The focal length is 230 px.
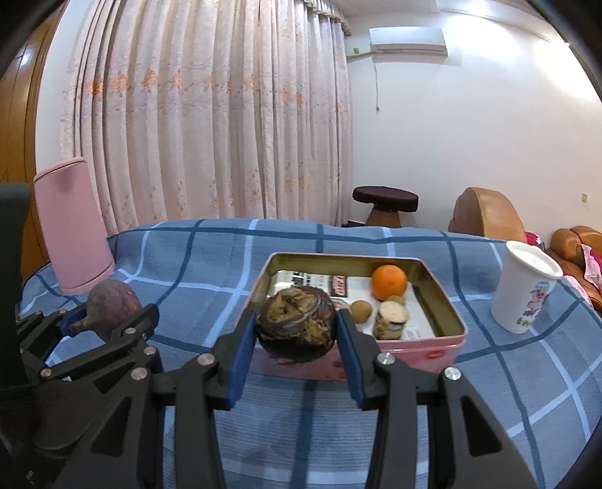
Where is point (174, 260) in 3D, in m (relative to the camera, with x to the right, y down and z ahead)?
(-0.195, 0.005, 0.342)

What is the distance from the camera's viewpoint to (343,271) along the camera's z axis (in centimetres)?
30.1

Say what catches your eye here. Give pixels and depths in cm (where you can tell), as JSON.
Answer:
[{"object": "stool", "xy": [385, 205], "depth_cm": 184.8}, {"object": "pink tin", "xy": [440, 347], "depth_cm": 14.8}, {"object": "white paper cup", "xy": [525, 287]}]

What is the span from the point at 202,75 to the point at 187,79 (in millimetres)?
82

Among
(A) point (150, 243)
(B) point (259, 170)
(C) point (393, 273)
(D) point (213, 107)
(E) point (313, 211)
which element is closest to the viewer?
(C) point (393, 273)

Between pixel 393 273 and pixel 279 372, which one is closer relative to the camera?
pixel 279 372

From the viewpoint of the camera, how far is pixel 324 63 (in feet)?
5.078

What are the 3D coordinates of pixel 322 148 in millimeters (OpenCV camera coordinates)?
(258, -997, 1924)

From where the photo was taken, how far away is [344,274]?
0.997 ft

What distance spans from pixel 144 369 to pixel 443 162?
255.4cm

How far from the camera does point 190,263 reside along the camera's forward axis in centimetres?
33.7

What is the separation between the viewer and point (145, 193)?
2.894 ft

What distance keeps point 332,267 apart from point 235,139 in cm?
123.4

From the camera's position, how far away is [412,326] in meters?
0.224

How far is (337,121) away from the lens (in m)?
1.955

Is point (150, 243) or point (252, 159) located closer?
point (150, 243)

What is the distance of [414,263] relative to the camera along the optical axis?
10.82 inches

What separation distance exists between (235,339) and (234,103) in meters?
1.428
